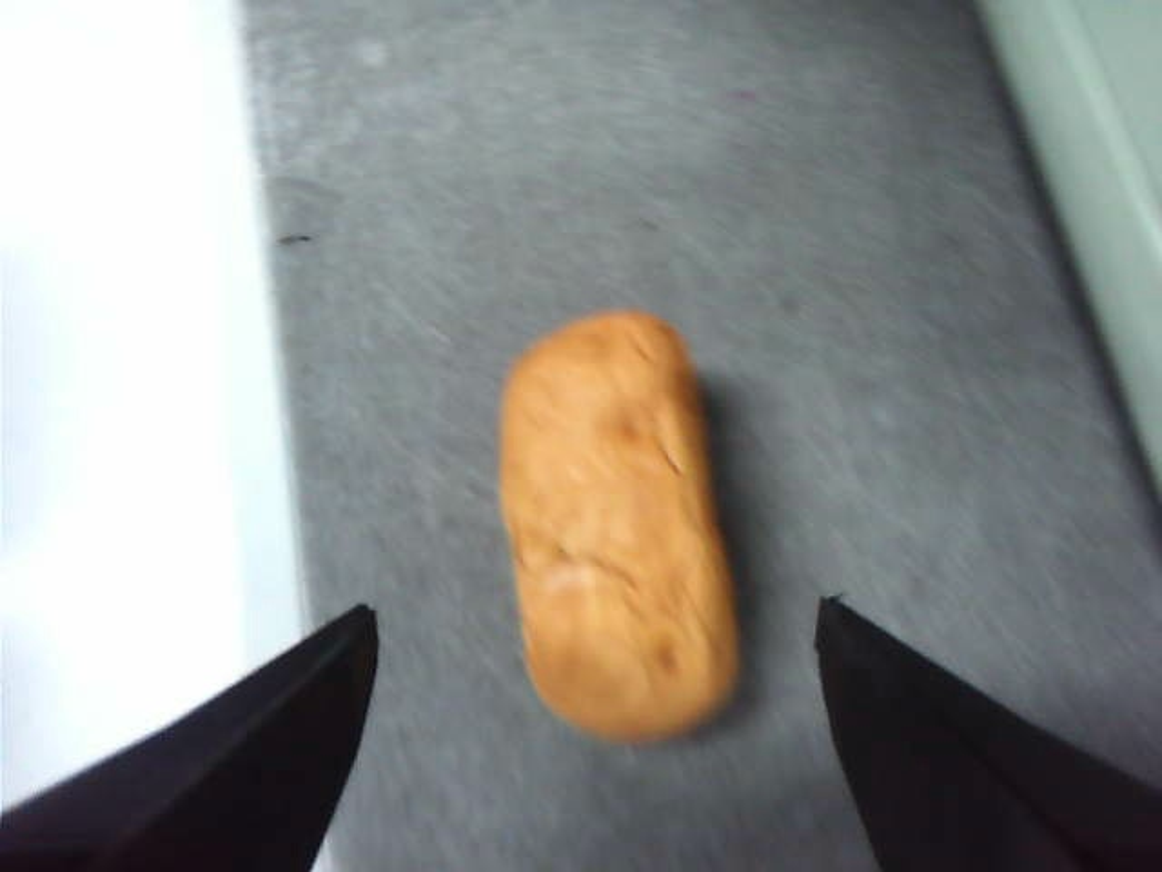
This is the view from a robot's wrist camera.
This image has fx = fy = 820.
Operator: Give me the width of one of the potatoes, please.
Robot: 4.5 cm.
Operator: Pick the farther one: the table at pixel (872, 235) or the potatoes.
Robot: The table.
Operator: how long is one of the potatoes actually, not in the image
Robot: 9.4 cm.
